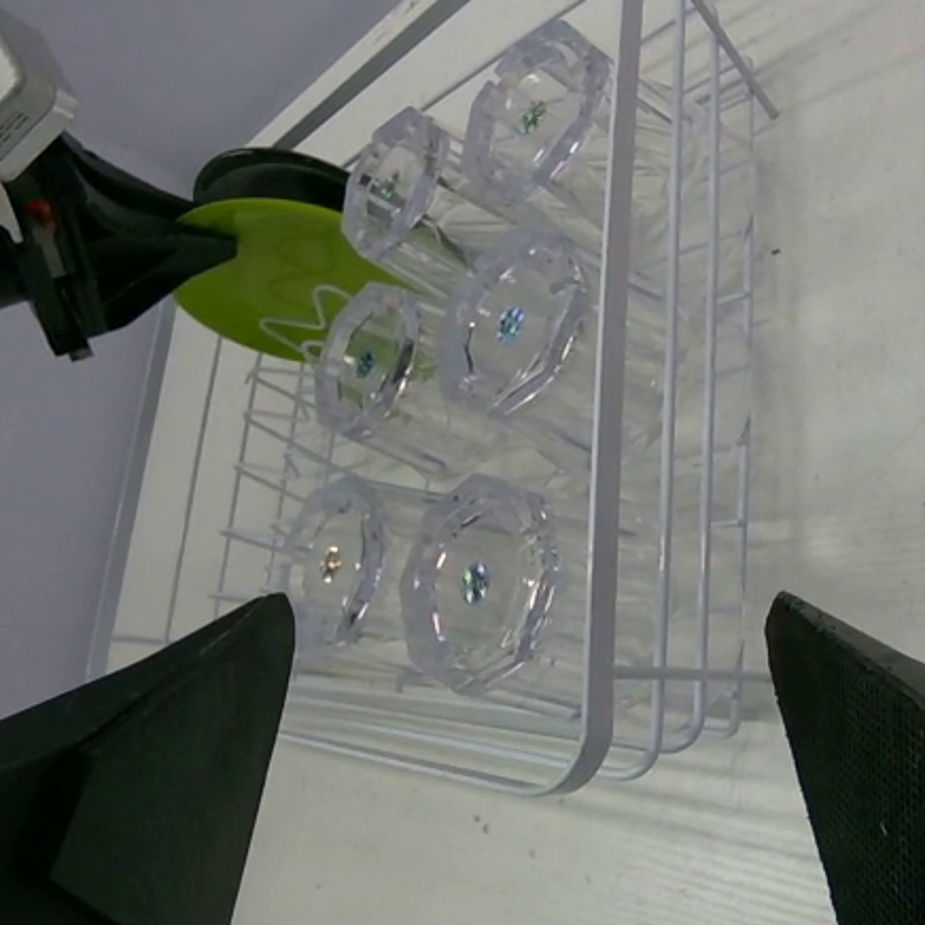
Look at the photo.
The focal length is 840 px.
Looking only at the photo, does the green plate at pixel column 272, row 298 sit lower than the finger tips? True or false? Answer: False.
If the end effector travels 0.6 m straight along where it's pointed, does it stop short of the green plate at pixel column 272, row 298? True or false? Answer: False
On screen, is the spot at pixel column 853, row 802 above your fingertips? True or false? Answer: False.
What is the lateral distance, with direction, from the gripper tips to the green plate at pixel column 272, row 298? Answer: My estimate is 13.7 cm left.
